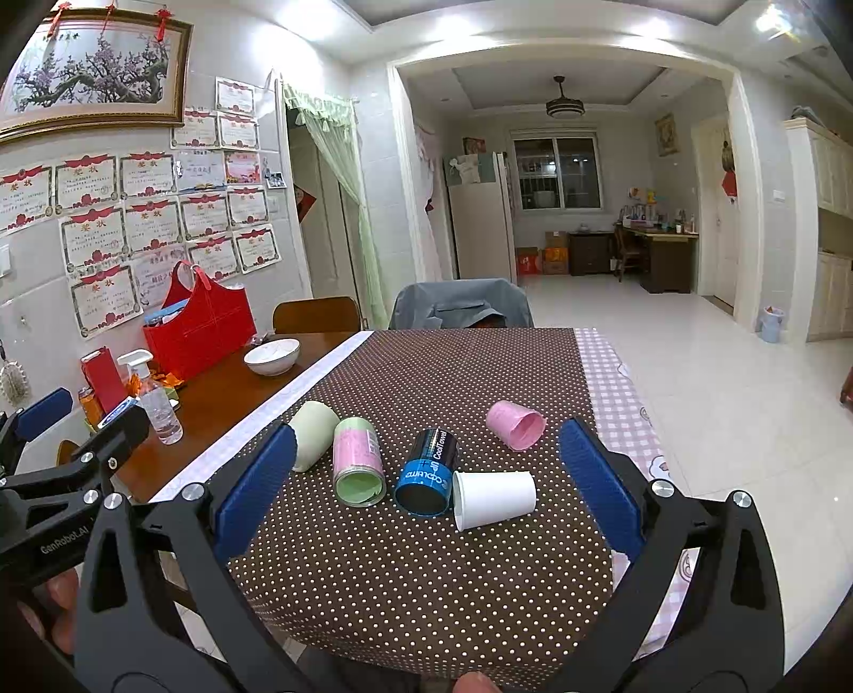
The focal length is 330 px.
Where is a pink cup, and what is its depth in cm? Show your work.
Pixel: (520, 427)
Endpoints: (501, 440), (527, 408)
Span in the image = sqrt((527 - 501)^2 + (440 - 408)^2) = 41 px
Actual span ≈ 5.8 cm
Depth = focal length * actual span / span in the image = 330 * 5.8 / 41 = 46.7 cm
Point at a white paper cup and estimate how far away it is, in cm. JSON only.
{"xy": [484, 497], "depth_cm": 31.5}
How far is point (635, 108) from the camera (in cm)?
319.8
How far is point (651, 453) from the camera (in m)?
0.37
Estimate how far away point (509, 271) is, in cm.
392.7
